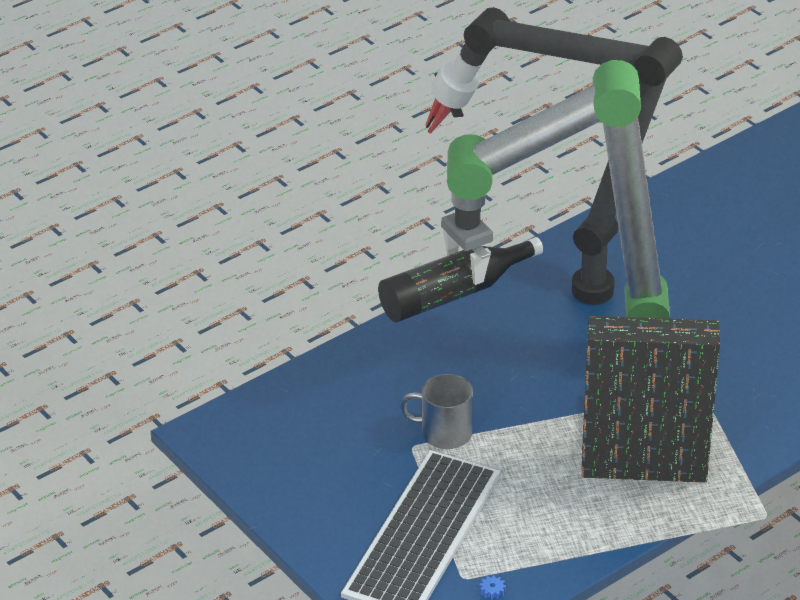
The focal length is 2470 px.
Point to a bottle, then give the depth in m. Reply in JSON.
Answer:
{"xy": [447, 280], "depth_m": 4.165}

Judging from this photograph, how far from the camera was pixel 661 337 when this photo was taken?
12.943 feet

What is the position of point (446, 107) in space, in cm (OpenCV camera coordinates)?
(8.3, -34.5, 442.0)

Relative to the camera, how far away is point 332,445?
13.812 ft

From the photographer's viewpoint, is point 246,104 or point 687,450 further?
point 246,104

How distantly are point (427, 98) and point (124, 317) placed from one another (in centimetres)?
111.5

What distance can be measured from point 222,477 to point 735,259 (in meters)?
1.081

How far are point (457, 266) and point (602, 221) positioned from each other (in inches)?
13.06

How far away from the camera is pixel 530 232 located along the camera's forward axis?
5952mm

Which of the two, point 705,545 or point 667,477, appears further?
point 705,545

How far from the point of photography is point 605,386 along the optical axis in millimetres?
4004

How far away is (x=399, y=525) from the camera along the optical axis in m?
4.042

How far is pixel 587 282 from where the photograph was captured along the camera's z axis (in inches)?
176.00

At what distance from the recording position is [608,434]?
407.2 centimetres

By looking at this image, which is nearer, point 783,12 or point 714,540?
point 714,540

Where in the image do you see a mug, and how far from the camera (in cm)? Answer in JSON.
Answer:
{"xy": [444, 411], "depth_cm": 414.2}

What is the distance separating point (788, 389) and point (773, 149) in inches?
27.53

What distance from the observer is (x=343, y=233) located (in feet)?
19.547

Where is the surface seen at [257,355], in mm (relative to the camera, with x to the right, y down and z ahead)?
(-325, 126, 5622)
